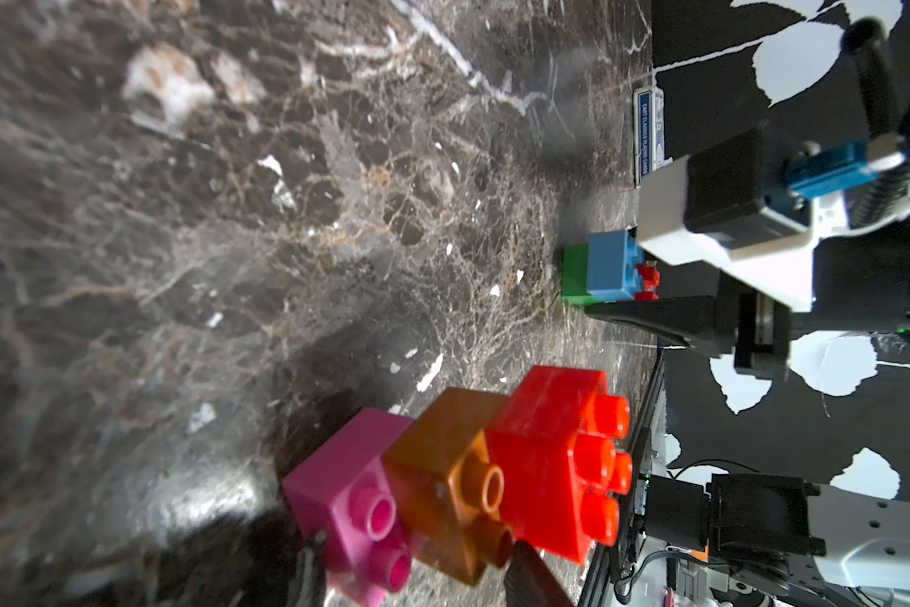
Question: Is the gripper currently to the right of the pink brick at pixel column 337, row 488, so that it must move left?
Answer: Yes

